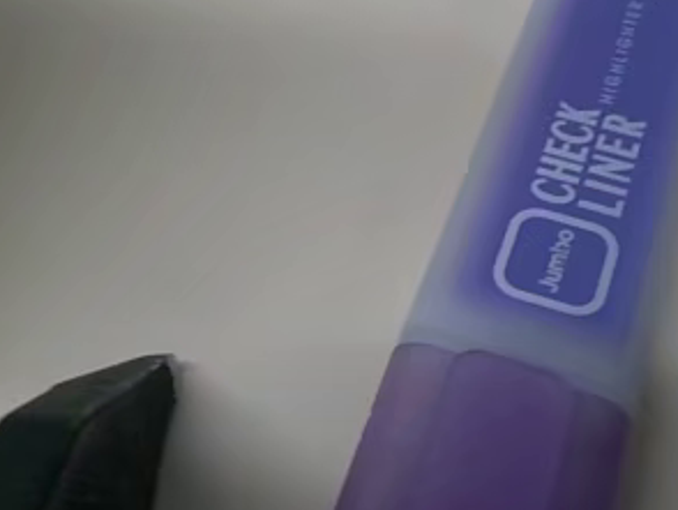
When you look at this photo, can you tell me which of the two, the purple marker at (545,310) or the spot at pixel (674,222), is positioned farther away from the camera that took it?
The spot at pixel (674,222)
What is the depth value of the spot at pixel (151,432)?
0.095 metres
Can you see whether the spot at pixel (330,160) or the spot at pixel (506,347) is farther from the camera?
The spot at pixel (330,160)
Tell me the distance from the viewpoint to the spot at pixel (257,465).
0.099 metres
How far does the spot at pixel (370,458) lie from the point of view of this shot?
0.088 metres
camera to the spot at pixel (19,116) distance pls
0.125 metres
